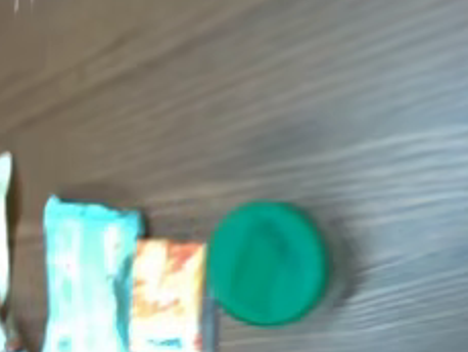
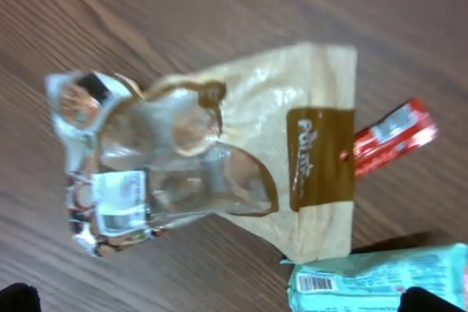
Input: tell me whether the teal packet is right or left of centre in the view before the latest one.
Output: Left.
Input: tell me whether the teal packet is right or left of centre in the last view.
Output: Right.
